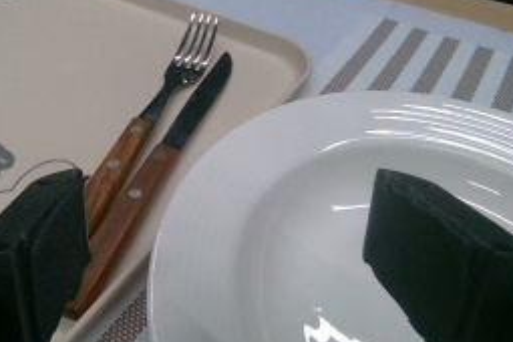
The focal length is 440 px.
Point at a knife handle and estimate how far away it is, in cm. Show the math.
Pixel: (111, 238)
Opposite edges: (103, 222), (131, 238)
Span in pixels = sqrt((131 - 103)^2 + (238 - 222)^2) = 32 px
Physical span: about 1.4 cm
Distance from the camera = focal length * physical span / span in pixels = 440 * 1.4 / 32 = 19.2 cm
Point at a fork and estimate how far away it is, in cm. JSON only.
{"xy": [192, 59], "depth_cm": 28.7}
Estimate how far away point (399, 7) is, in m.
0.347
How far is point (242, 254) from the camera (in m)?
0.163
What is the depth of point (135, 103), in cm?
26.1
